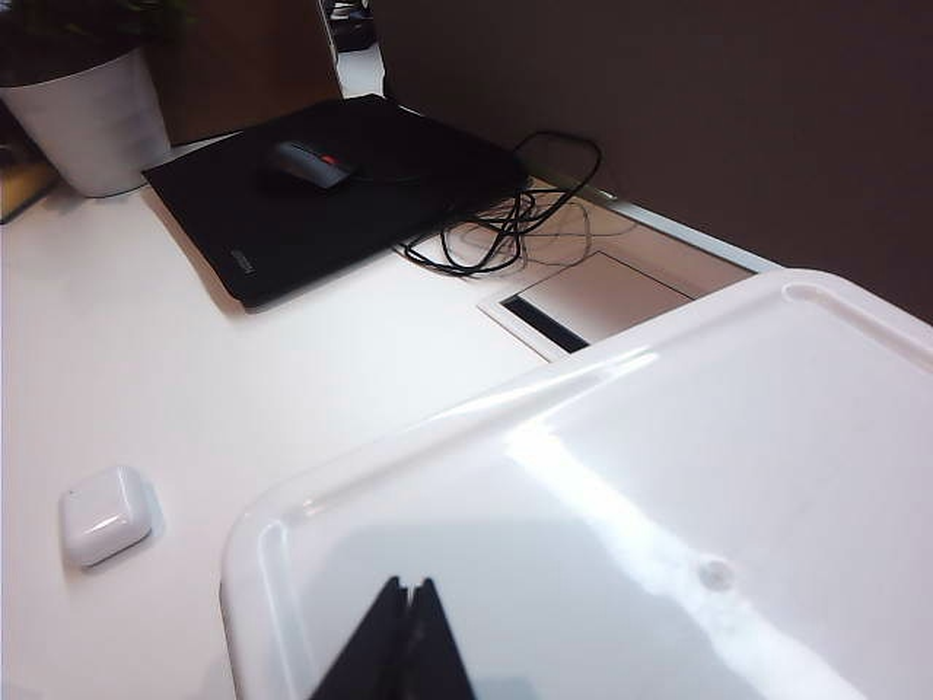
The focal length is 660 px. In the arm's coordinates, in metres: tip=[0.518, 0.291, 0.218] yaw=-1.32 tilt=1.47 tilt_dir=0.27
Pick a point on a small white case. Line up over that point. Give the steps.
Small white case: pixel (105, 514)
Spot straight below the gripper: below the picture
Offset right in the picture ≈ -0.210 m
Offset up in the picture ≈ 0.168 m
Picture right, in the arm's axes = (cos(yaw), sin(yaw)) = (cos(-1.32), sin(-1.32)) = (0.248, -0.969)
Picture up, in the arm's axes = (-sin(yaw), cos(yaw)) = (0.969, 0.248)
Move = offset right × picture right + offset up × picture up = -0.210 × (0.248, -0.969) + 0.168 × (0.969, 0.248) = (0.111, 0.245) m
New position = tip + move = (0.518, 0.291) + (0.111, 0.245) = (0.629, 0.536) m
Distance to move = √(0.111² + 0.245²) = 0.269 m
Lined up before moving (within 0.02 m)? 0.269 ≥ 0.02, so no
